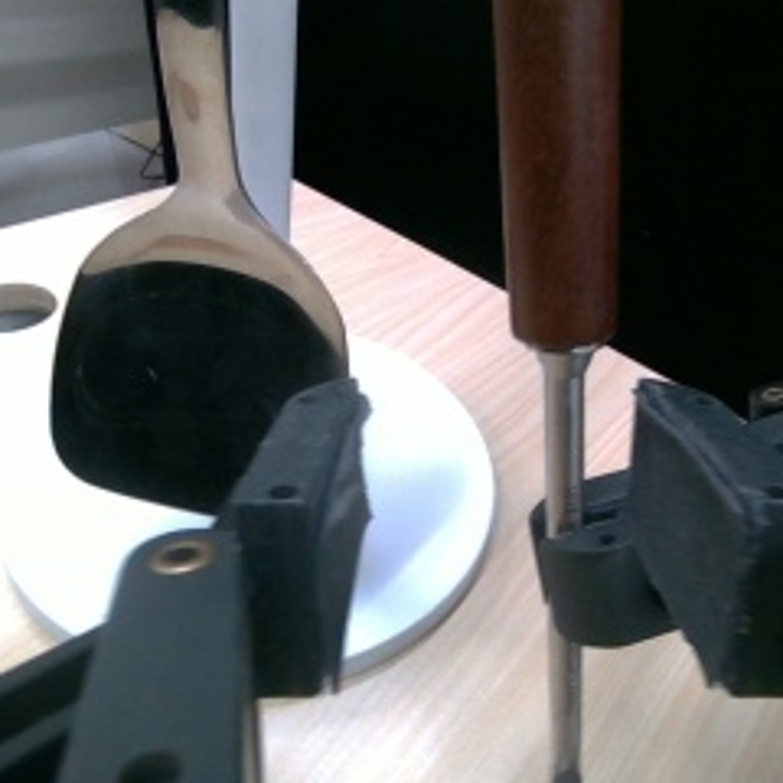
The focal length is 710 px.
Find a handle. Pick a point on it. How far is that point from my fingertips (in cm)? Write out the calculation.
Where the fingertips would meet: pixel (488, 438), depth ≈ 11.4 cm
Handle: pixel (556, 34), depth ≈ 11.2 cm
Forward = object depth - fingertip depth = 11.2 - 11.4 = -0.2 cm
Right of the fingertips ≈ 1.1 cm
Down from the fingertips ≈ -6.4 cm
Straight-line distance = √(forward² + right² + down²) = √((-0.2)² + 1.1² + (-6.4)²) = 6.5 cm
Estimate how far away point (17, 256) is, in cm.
42.5
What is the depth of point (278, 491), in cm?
7.7
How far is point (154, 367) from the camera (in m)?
0.219
